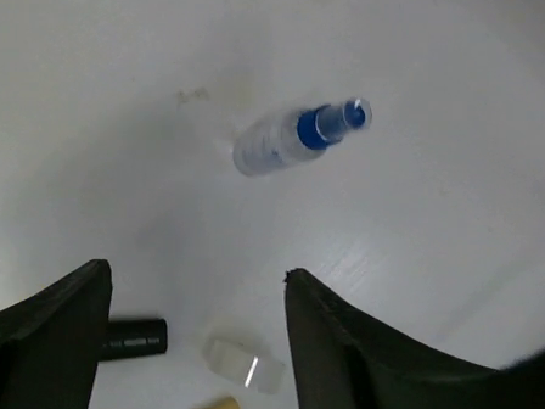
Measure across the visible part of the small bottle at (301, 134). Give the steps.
Real size ≈ 2.7 cm
Opposite edges: (295, 112), (309, 159)
Apparent size = √((309 - 295)² + (159 - 112)²) = 49 px
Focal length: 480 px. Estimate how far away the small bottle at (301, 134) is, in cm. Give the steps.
Distance = focal length × real size / apparent size = 480 × 2.7 / 49 = 26.4 cm
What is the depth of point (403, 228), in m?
0.393
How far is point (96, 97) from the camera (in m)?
0.319
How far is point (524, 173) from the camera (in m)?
0.439
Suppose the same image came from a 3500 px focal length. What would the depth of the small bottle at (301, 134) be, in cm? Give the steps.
Distance = focal length × real size / apparent size = 3500 × 2.7 / 49 = 192.9 cm
